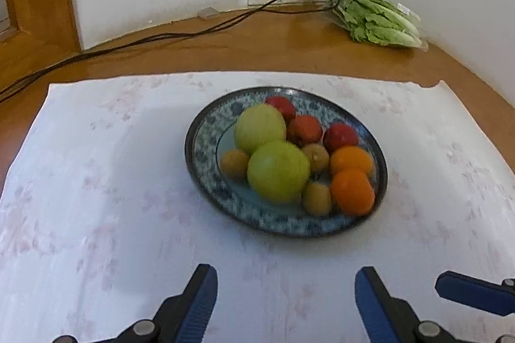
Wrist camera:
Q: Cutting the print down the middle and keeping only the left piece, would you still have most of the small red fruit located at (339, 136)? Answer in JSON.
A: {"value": "no"}
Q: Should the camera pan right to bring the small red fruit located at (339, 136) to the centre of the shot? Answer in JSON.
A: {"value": "yes"}
